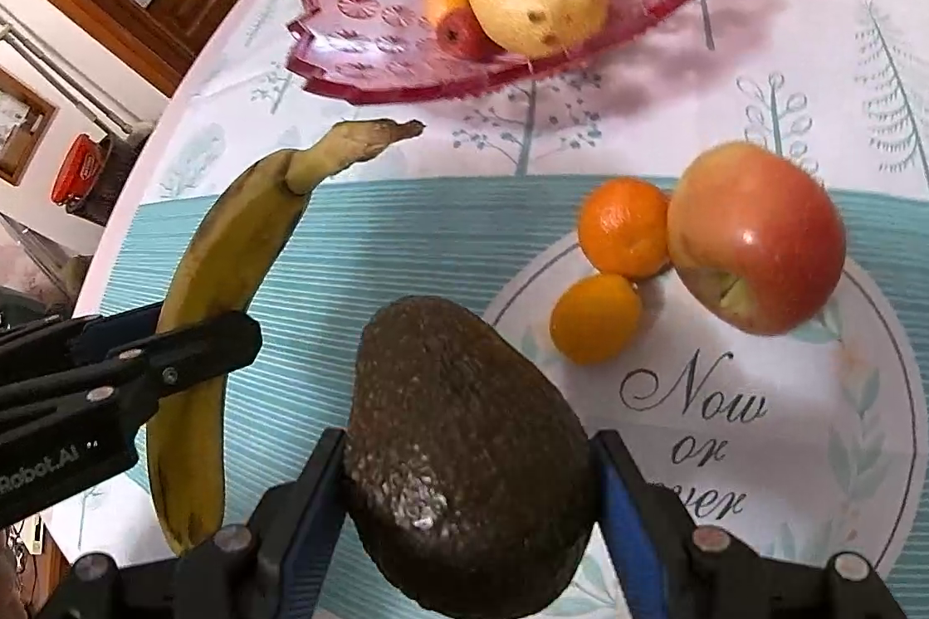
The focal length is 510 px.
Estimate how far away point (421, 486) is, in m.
0.093
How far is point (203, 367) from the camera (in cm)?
13.9
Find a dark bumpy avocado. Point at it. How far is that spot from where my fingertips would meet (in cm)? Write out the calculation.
Where the fingertips would meet: at (474, 446), depth ≈ 12.9 cm
Dark bumpy avocado: at (461, 466), depth ≈ 9.4 cm
Forward = object depth − fingertip depth = 9.4 − 12.9 = -3.5 cm
Right of the fingertips ≈ -0.3 cm
Down from the fingertips ≈ -0.6 cm
Straight-line distance = √(forward² + right² + down²) = √((-3.5)² + (-0.3)² + (-0.6)²) = 3.6 cm
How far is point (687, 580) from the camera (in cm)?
6.8
